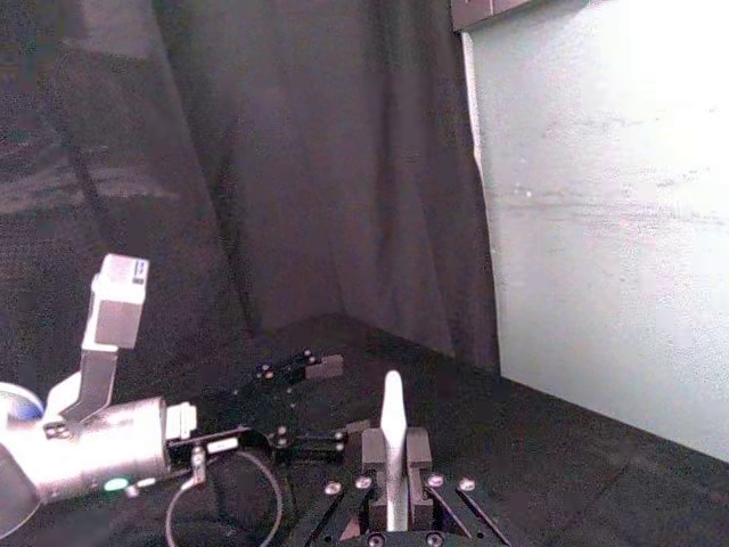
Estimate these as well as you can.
Tell me which of the surface at (279,271) and the surface at (39,527) sits nearer to the lens.
Answer:
The surface at (39,527)
Report the depth value at the surface at (293,177).
Answer:
31.0 inches
Is the camera more than 20 inches away from the surface at (418,313)? Reply YES or NO.
Answer:
YES
What's the camera depth reading for the surface at (650,238)?
Answer:
26.1 inches
In terms of distance to the camera, which is greater: the surface at (547,267) or the surface at (188,424)?
Answer:
The surface at (547,267)
